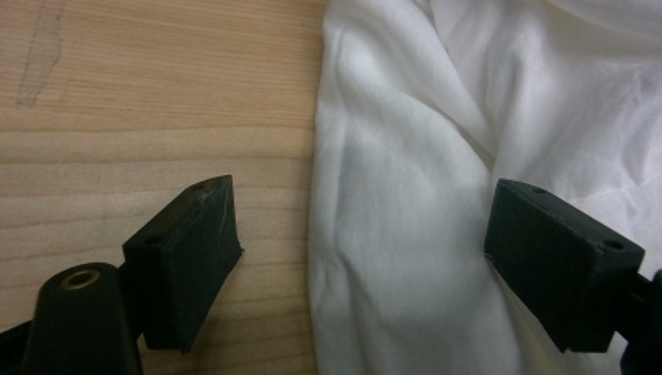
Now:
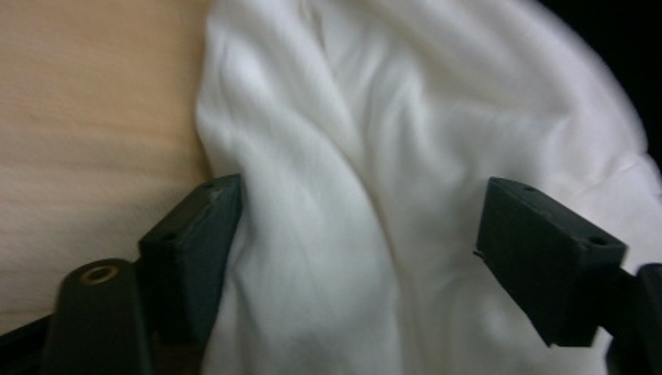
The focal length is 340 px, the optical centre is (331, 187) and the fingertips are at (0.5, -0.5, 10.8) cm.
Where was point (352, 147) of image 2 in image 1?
[469, 120]
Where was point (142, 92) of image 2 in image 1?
[281, 94]
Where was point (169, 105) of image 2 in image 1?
[304, 103]
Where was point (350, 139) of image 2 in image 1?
[467, 112]
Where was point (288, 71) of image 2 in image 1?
[399, 53]
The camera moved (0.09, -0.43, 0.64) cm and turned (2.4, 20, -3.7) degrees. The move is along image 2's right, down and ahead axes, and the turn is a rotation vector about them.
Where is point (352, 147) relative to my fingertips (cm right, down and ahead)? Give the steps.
Same point in image 1: (469, 120)
Lens distortion: small
With the camera's turn undone = (469, 120) rotated by (-2.4, -20, 3.7) degrees = (346, 144)
Parallax in x = 346 - 352 = -6 px, too small to triangulate
Depth by eye ≈ 11.4 cm
Right of the camera = (x - centre x) * depth / focal length = (352 - 331) * 11.4 / 340 = 0.7 cm
Down from the camera = (y - centre y) * depth / focal length = (147 - 187) * 11.4 / 340 = -1.3 cm
From the fingertips = (right, down, depth) - fingertips = (0.7, -1.3, 11.4) - (0.5, -0.5, 10.8) = (0.2, -0.8, 0.6) cm
Is that point where the fingertips would close? maybe
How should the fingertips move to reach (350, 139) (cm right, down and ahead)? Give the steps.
Same point in image 1: (467, 112)
Lens distortion: small
With the camera's turn undone = (467, 112) rotated by (-2.4, -20, 3.7) degrees = (345, 136)
Parallax in x = 345 - 350 = -5 px, too small to triangulate
Depth by eye ≈ 11.4 cm
Right of the camera = (x - centre x) * depth / focal length = (350 - 331) * 11.4 / 340 = 0.6 cm
Down from the camera = (y - centre y) * depth / focal length = (139 - 187) * 11.4 / 340 = -1.6 cm
From the fingertips = (right, down, depth) - fingertips = (0.6, -1.6, 11.4) - (0.5, -0.5, 10.8) = (0.1, -1.1, 0.6) cm
Is that point where the fingertips would close? maybe
